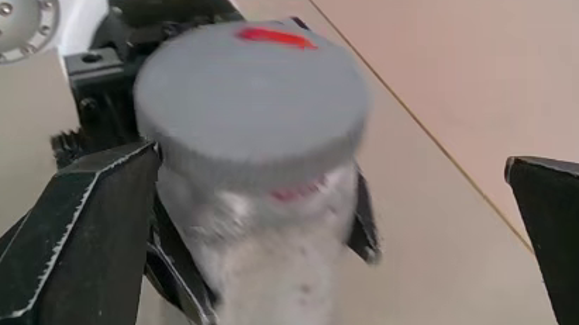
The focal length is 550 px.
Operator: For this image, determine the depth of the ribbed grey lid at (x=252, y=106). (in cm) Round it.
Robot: 11 centimeters
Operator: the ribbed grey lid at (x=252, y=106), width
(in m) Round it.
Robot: 0.05 meters
